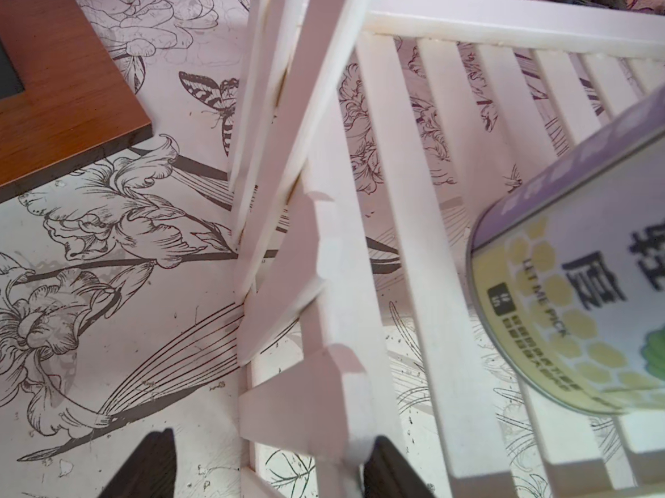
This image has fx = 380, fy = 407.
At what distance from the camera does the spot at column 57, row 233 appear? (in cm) About 22 cm
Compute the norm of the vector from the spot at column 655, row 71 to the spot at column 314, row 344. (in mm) About 207 mm
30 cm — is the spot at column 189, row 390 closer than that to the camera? Yes
